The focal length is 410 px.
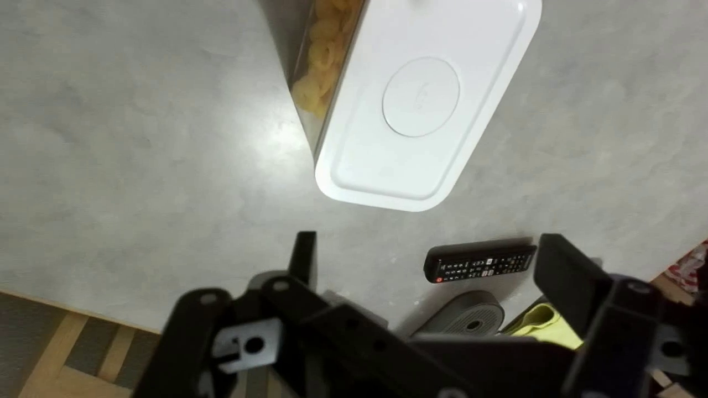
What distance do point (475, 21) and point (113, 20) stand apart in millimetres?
278

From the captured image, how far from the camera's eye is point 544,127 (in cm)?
50.3

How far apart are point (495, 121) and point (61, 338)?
1.848 ft

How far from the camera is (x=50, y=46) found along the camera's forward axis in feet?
1.052

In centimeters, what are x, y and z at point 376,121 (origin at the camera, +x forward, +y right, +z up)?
(24.9, 1.3, 4.9)

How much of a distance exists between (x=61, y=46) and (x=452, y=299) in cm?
58.9

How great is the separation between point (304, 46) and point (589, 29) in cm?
31.3

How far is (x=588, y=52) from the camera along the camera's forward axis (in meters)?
0.457

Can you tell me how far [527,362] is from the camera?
8.9 centimetres

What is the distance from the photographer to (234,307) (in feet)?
0.364

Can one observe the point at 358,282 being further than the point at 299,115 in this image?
Yes

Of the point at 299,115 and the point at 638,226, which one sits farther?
the point at 638,226

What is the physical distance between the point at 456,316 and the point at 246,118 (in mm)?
451

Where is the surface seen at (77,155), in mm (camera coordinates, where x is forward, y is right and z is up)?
(372, -254, 42)

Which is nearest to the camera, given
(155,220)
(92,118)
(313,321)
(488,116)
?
(313,321)

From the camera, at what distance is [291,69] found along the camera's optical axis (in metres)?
0.377

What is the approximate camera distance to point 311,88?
1.129ft

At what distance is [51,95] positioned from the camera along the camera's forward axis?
34.0cm

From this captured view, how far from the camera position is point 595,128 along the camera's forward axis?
52.8 centimetres

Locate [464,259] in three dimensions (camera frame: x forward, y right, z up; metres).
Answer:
(0.580, 0.158, -0.083)

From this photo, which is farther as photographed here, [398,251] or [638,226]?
[638,226]

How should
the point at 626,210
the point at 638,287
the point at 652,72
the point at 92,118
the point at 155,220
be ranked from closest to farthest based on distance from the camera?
1. the point at 638,287
2. the point at 92,118
3. the point at 155,220
4. the point at 652,72
5. the point at 626,210
